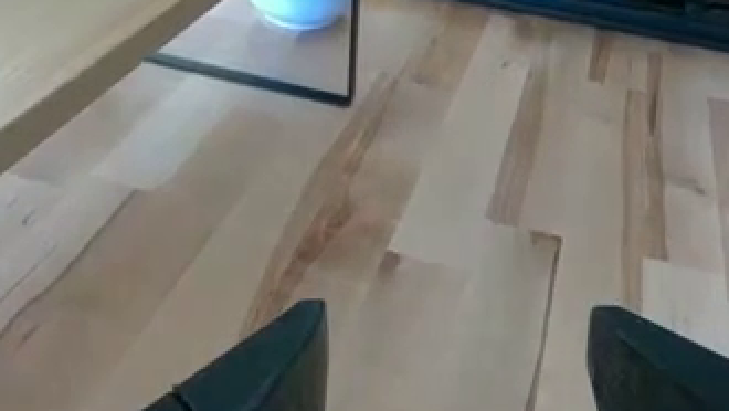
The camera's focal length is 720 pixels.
The camera sees the point at (210, 175) at a depth of 413 mm.
The camera sees the point at (712, 18) at a depth of 568 mm.
The camera sees the point at (118, 47) at a depth of 227 mm.
The camera sees the point at (5, 341) at a depth of 317 mm.
The camera sees the point at (343, 235) at a depth of 380 mm.
The camera sees the point at (571, 149) at a depth of 451 mm.
The Euclidean distance from the point at (571, 149) to the point at (18, 155) measures 341 mm.
